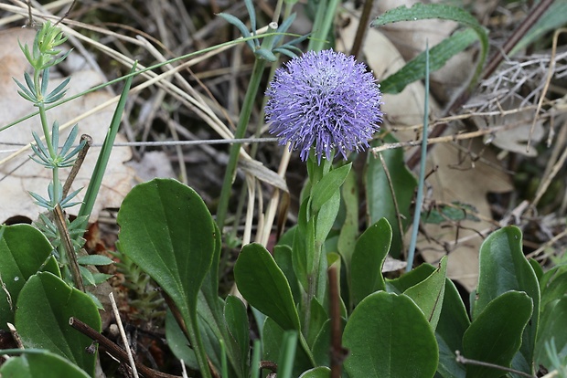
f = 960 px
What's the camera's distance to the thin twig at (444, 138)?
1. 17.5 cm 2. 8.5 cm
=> 1
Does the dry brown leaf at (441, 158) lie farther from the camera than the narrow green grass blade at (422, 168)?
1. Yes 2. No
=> 1
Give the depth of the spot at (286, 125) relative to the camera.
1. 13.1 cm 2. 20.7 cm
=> 1
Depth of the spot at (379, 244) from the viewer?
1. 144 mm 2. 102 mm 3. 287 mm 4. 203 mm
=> 1
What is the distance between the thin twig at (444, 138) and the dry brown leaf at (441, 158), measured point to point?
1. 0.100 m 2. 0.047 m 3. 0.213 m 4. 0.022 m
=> 4
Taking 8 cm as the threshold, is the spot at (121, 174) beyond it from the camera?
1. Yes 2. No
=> 1
